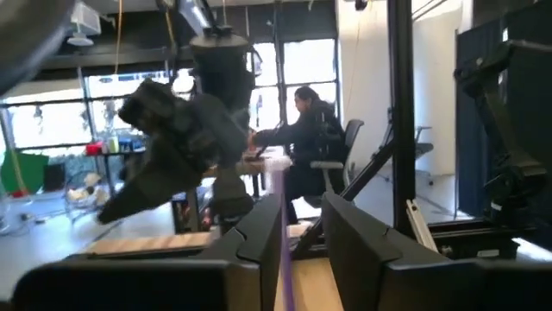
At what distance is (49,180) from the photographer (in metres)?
4.144

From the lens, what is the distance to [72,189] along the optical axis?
407.5 centimetres

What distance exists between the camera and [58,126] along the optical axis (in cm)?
423.0

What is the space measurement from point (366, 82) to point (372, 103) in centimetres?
33.2

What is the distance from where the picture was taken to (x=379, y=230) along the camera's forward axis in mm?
73

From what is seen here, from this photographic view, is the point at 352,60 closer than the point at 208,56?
No

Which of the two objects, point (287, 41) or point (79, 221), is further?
point (287, 41)

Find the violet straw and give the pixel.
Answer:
[283, 246]

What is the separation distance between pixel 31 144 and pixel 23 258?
7.397 ft

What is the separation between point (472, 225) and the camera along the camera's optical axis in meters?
0.628

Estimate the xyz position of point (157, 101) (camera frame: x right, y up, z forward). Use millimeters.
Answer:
(-119, 56, 276)

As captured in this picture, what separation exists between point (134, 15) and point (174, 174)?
17.651 ft

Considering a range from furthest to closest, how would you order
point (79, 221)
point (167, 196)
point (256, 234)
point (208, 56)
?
point (79, 221) → point (208, 56) → point (167, 196) → point (256, 234)

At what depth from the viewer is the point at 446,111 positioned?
3553 mm

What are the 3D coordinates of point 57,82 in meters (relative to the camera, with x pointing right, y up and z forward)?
(-3.422, 1.178, 4.287)

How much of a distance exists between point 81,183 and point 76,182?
0.276 feet

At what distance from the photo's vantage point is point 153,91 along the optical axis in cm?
28.0

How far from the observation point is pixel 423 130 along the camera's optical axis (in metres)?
4.073
